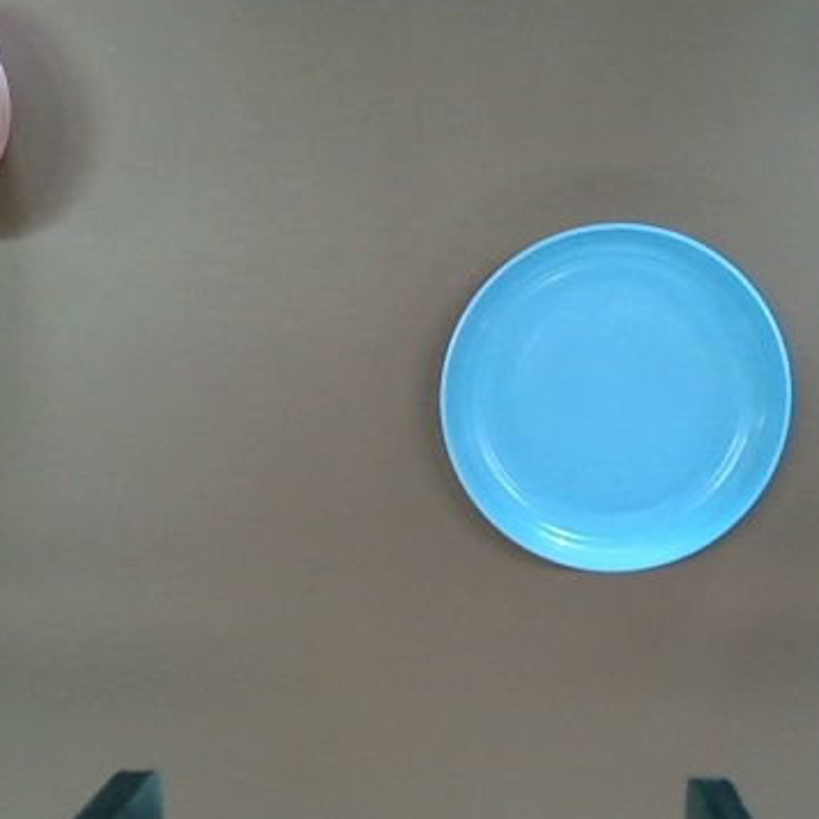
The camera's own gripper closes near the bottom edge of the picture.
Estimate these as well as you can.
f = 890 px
(1) You're trying to reach the blue plate near (x=615, y=392). Move left or right?
Solution: I'd say right.
(2) If we only count the gripper's forward direction, how far is the blue plate near (x=615, y=392) from the fingertips?
Solution: Approximately 37.2 cm.
(3) How much higher or lower than the tool line is the blue plate near (x=615, y=392), as seen by the wrist camera?
Solution: A correction of 6.6 cm up.
